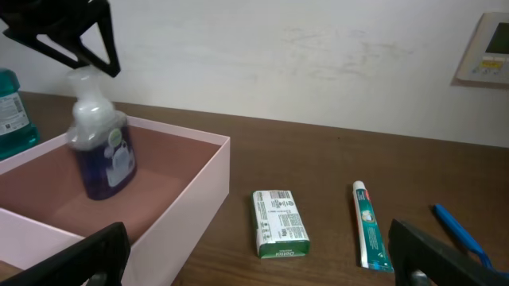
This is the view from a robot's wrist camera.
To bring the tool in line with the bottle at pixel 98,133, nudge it left.
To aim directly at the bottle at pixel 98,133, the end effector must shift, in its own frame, down.
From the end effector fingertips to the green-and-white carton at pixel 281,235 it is 20.0 centimeters.
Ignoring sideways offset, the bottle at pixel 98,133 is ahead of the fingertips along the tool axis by 20.3 centimeters.
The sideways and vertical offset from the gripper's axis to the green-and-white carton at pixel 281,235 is 3.1 centimeters right and 13.8 centimeters down.
